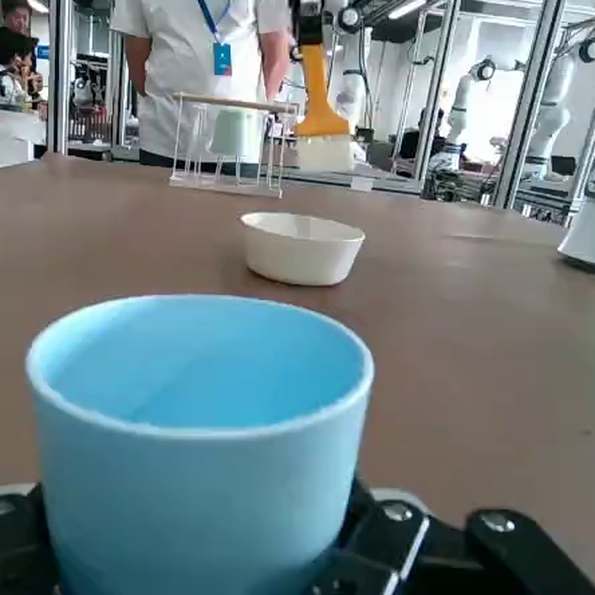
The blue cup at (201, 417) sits 0.8 in from the gripper's fingertips.
